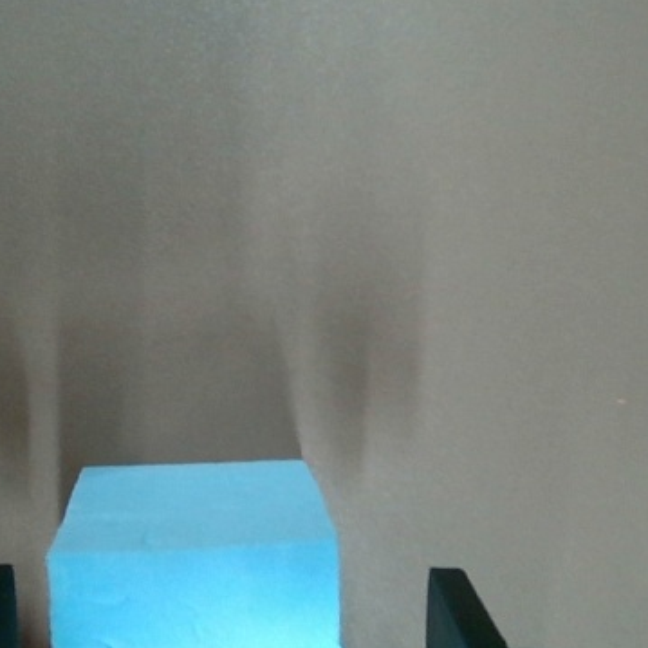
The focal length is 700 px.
1. Give a pixel on a light blue block, and its distance along the optical axis in cm.
(197,616), 12.7 cm
